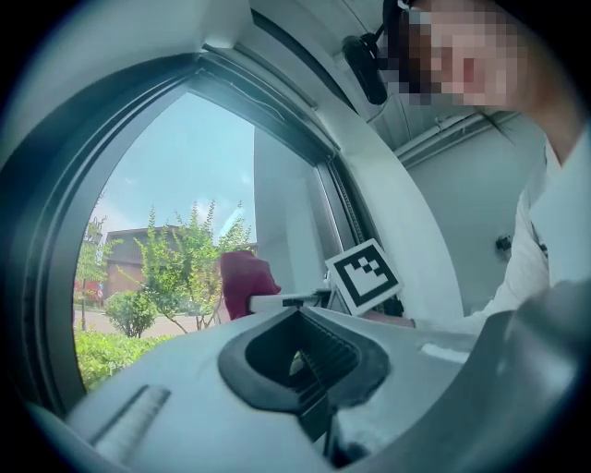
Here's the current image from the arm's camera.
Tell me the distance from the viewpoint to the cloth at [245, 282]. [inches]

7 in, roughly.

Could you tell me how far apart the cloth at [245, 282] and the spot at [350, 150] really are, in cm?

Around 79 cm, point to point.

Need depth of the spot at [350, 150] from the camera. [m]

That's 0.65 m.

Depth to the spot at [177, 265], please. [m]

It's roughly 1.64 m from the lens.

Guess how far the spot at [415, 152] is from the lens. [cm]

The spot at [415, 152] sits about 137 cm away.

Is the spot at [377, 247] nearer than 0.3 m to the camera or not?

yes

